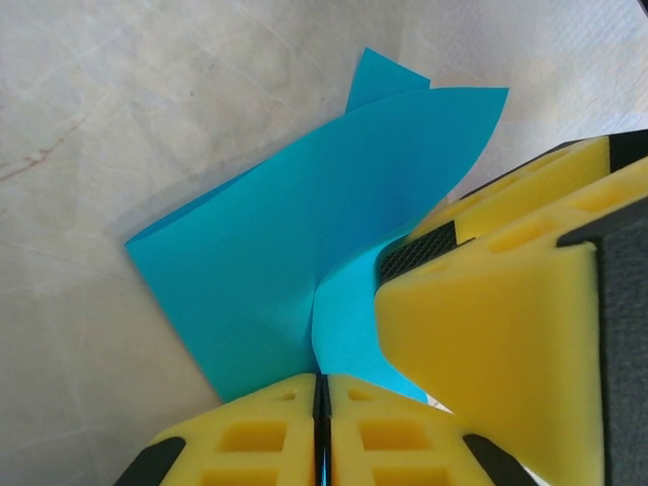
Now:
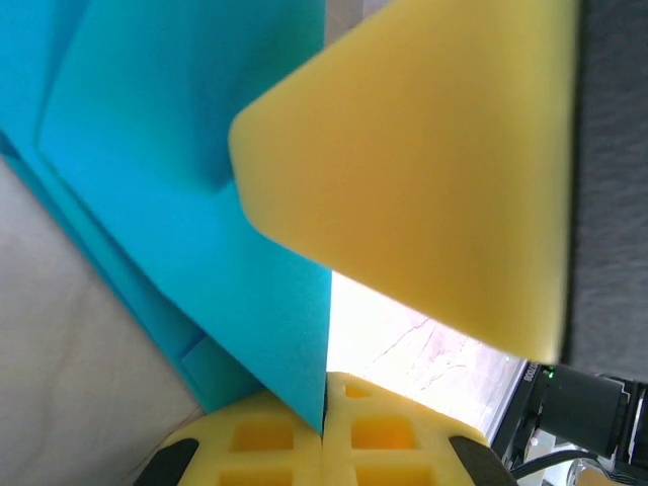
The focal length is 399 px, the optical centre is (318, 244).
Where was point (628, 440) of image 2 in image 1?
out of view
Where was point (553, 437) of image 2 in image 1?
out of view
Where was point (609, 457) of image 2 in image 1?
out of view
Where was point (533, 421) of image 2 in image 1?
out of view
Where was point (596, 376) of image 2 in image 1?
out of view
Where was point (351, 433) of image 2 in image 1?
on the gripper
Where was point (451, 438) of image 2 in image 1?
on the gripper
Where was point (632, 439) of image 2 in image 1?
out of view
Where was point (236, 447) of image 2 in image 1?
on the gripper
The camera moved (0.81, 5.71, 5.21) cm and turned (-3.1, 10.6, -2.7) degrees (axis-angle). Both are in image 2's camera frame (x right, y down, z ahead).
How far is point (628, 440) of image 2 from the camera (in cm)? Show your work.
Match in image 1: out of view, so can't triangulate
Depth ≈ 30.1 cm
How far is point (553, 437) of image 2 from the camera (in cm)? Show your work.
Match in image 1: out of view, so can't triangulate
Depth ≈ 35.0 cm
